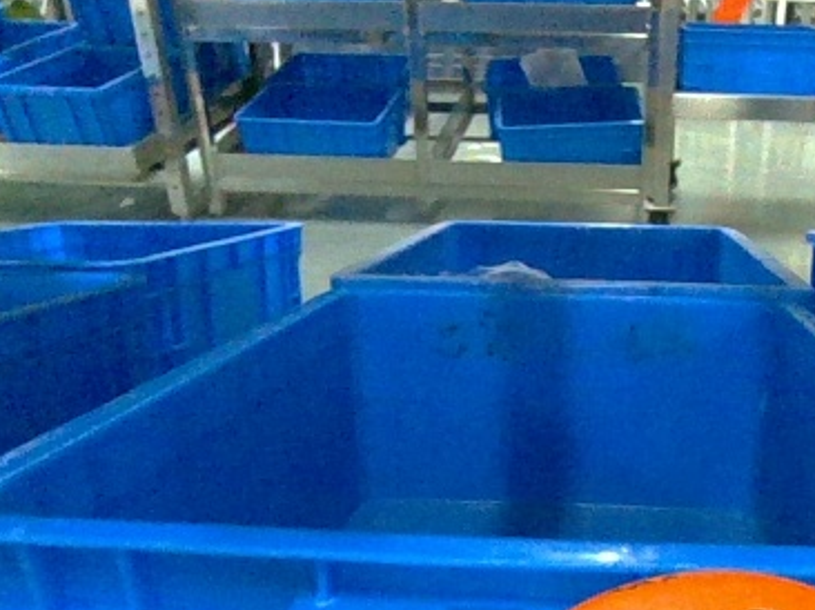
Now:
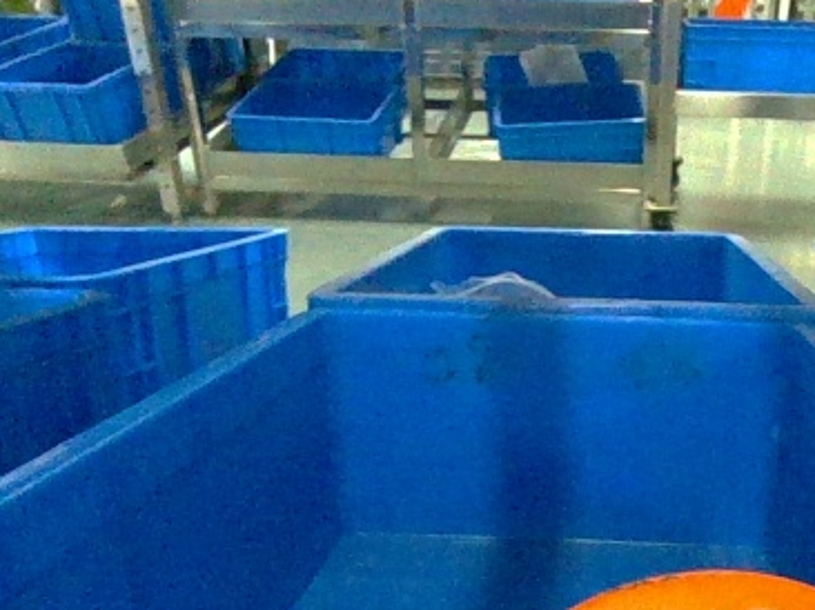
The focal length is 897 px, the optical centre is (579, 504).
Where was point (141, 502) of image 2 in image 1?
[199, 444]
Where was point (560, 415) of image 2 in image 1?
[564, 387]
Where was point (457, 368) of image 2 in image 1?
[469, 343]
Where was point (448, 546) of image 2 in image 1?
[461, 509]
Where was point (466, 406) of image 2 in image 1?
[477, 379]
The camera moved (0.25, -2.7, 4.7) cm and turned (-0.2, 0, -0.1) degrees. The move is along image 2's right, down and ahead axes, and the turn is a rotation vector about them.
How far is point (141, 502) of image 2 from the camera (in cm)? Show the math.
Same point in image 1: (199, 444)
Lens distortion: small
Without the rotation = (199, 444) rotated by (0.2, 0, 0.1) degrees = (199, 440)
Parallax in y = 440 - 502 = -62 px
Pixels from centre = 440 - 504 = -64 px
Depth = (focal length * move down - pixels from centre * move ahead) / parallax = (897 * (-2.7) - (-64) * 4.7) / (-62) = (-2421.9 - (-300.8)) / (-62) = -2121.1 / (-62) = 34.2 cm
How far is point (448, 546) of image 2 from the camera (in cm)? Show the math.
Same point in image 1: (461, 509)
Lens distortion: small
Without the rotation = (461, 509) rotated by (0.2, 0, 0.1) degrees = (461, 506)
Parallax in y = 506 - 546 = -40 px
Pixels from centre = 506 - 504 = 2 px
Depth = (focal length * move down - pixels from centre * move ahead) / parallax = (897 * (-2.7) - 2 * 4.7) / (-40) = (-2421.9 - 9.4) / (-40) = -2431.3 / (-40) = 60.8 cm
